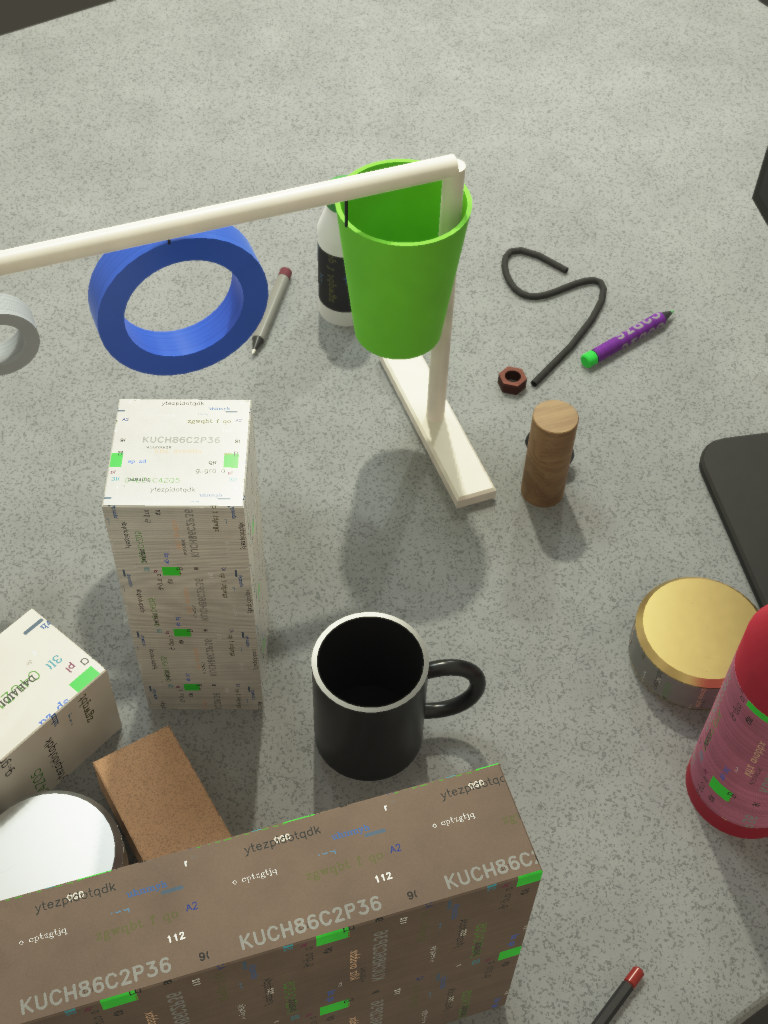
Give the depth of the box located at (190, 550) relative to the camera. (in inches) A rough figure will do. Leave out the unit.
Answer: 28
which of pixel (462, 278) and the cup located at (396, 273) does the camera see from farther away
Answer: pixel (462, 278)
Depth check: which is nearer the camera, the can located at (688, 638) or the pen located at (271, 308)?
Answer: can
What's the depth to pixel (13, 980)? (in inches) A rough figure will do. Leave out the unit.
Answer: 21
